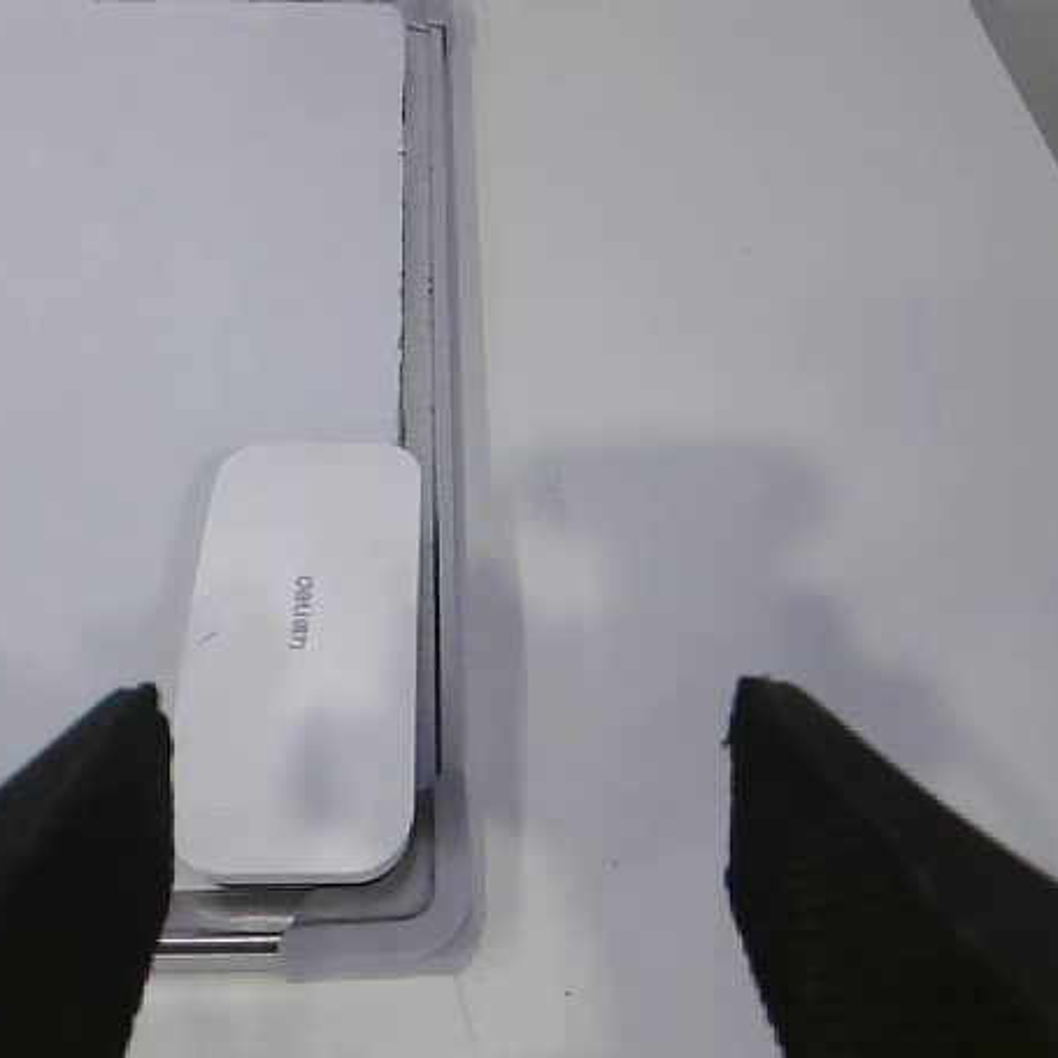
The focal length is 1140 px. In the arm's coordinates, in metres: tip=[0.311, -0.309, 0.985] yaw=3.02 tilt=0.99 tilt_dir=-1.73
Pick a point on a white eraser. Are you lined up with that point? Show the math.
White eraser: pixel (296, 708)
Where the gripper would land, going straight down: (388, 1035)
Gap right in the image: about -0.026 m
Gap up in the image: about 0.069 m
Image right, in the arm's axes = (cos(yaw), sin(yaw)) = (cos(3.02), sin(3.02)) = (-0.993, 0.121)
Image up, in the arm's axes = (-sin(yaw), cos(yaw)) = (-0.121, -0.993)
Move = gap right * image right + gap up * image up = -0.026 * (-0.993, 0.121) + 0.069 * (-0.121, -0.993) = (0.017, -0.072) m
Target = tip + move = (0.311, -0.309) + (0.017, -0.072) = (0.328, -0.381) m
Distance to move = sqrt(0.017^2 + (-0.072)^2) = 0.074 m
Lined up (within 0.02 m)? 0.074 >= 0.02, so no
